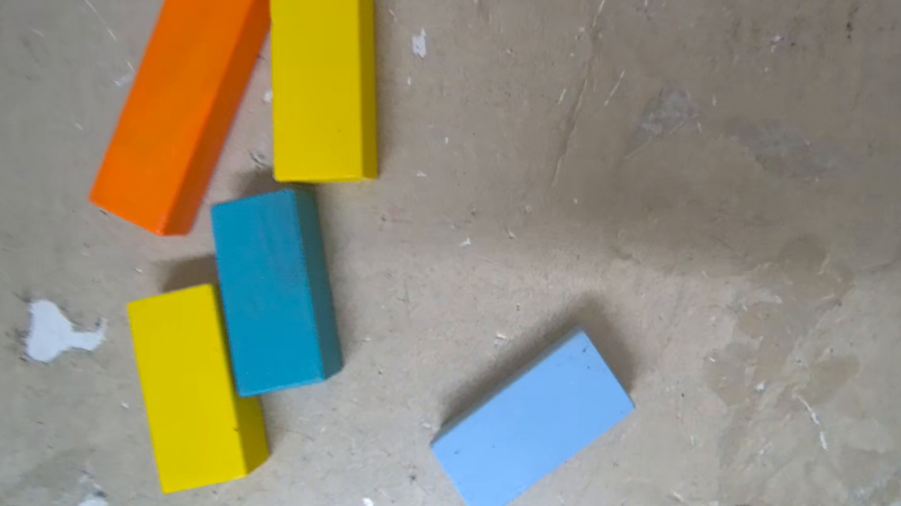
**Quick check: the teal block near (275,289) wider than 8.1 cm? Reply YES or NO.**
NO

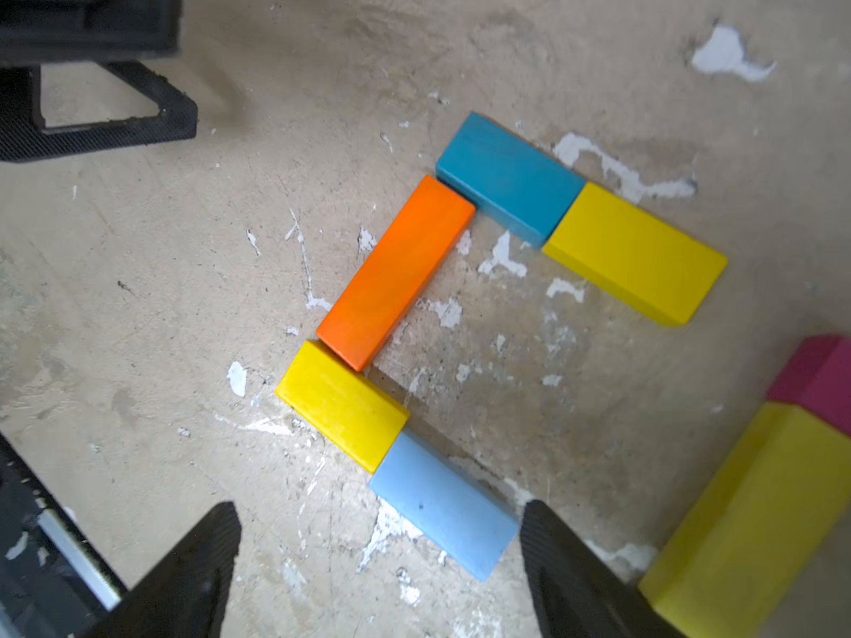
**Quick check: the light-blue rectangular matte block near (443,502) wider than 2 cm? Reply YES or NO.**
YES

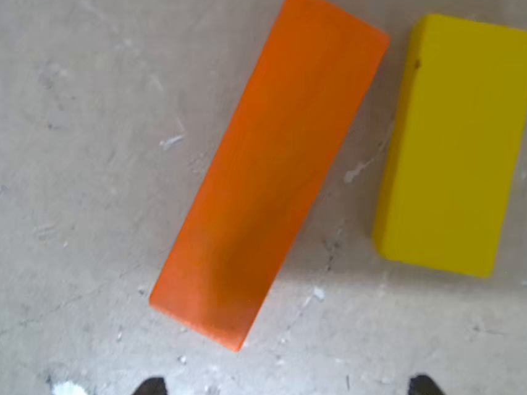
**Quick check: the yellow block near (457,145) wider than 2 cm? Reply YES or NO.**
YES

